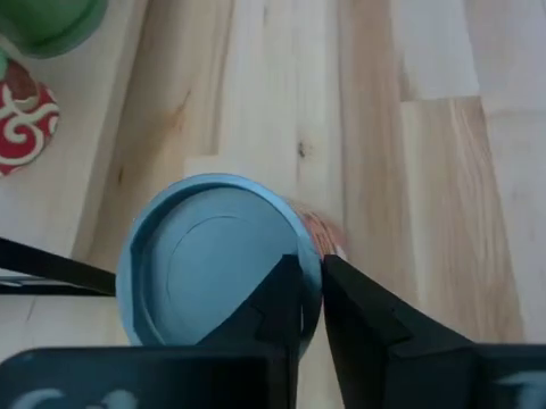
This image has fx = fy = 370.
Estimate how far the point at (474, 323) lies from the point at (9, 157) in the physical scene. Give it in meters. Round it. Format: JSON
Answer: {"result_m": 0.24}
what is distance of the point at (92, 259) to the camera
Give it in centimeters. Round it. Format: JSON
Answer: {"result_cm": 22}
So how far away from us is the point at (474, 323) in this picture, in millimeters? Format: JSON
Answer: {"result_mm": 168}
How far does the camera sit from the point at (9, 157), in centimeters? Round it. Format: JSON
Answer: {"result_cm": 19}
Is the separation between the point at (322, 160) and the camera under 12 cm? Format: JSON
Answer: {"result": false}
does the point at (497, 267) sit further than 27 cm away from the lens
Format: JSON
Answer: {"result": false}
